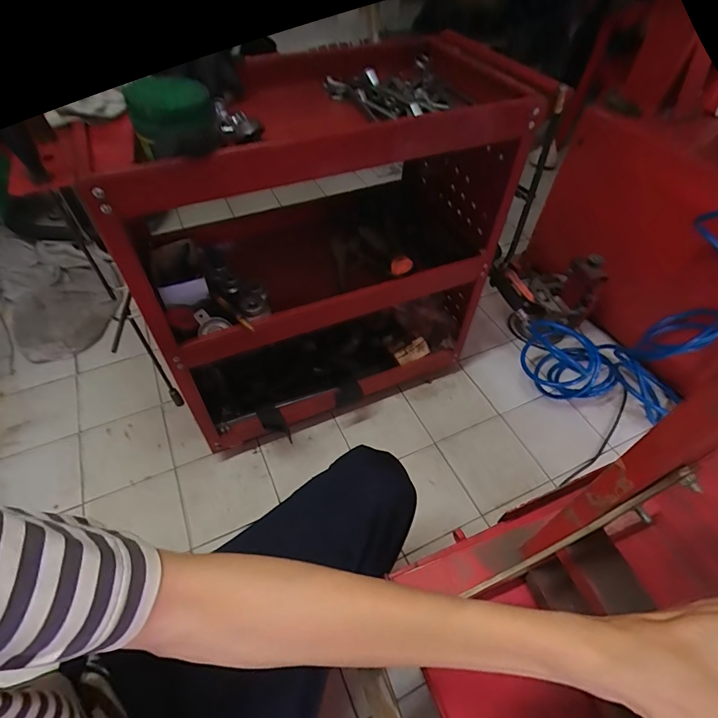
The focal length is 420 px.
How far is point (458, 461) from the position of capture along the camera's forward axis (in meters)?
1.009

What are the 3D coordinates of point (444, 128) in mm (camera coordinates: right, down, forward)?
(129, -348, 631)

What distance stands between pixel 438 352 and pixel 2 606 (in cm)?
98.6

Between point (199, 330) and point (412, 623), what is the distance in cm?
62.6

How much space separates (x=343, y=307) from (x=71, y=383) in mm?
891

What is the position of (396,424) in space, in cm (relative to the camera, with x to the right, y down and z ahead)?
(9.5, 16.5, 104.7)

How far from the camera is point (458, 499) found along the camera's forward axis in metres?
0.957

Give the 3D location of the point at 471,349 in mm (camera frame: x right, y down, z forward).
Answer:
(379, -33, 1408)

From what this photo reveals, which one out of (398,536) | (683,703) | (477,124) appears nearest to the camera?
(683,703)

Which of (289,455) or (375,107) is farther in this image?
(289,455)

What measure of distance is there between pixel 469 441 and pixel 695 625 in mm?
829

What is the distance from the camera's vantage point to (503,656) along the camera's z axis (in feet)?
0.762

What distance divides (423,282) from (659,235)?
1.064m

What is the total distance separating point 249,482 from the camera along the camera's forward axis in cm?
101.3

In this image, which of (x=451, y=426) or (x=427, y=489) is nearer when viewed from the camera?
(x=427, y=489)

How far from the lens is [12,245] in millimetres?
1561

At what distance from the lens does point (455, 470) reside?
976 millimetres

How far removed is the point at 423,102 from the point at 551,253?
3.314 feet

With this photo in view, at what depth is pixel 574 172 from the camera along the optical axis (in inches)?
51.17

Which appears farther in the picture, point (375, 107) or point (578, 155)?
point (578, 155)

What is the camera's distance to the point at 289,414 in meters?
1.032

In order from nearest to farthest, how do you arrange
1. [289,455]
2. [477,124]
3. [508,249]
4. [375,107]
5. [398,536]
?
[398,536]
[477,124]
[375,107]
[508,249]
[289,455]

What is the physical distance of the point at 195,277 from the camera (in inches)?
31.02
